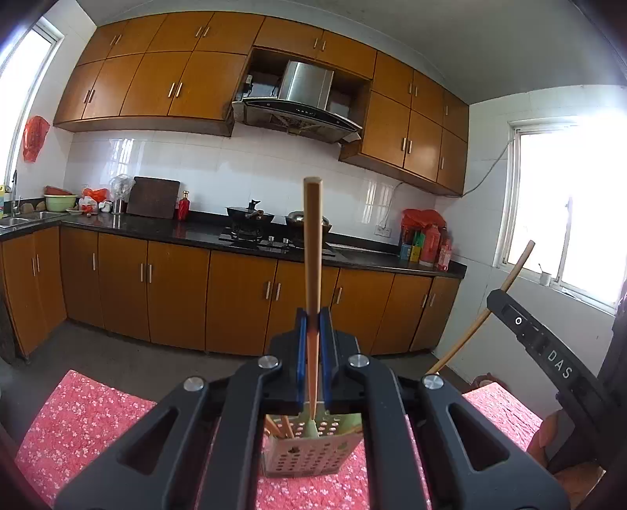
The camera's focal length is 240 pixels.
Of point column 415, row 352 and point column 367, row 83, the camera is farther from point column 415, row 352.
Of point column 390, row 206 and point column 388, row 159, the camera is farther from point column 390, row 206.
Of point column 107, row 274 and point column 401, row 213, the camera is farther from point column 401, row 213.
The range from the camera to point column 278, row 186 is 177 cm.
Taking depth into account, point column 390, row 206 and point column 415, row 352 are 135 cm apart.
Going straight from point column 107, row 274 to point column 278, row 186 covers 137 cm.
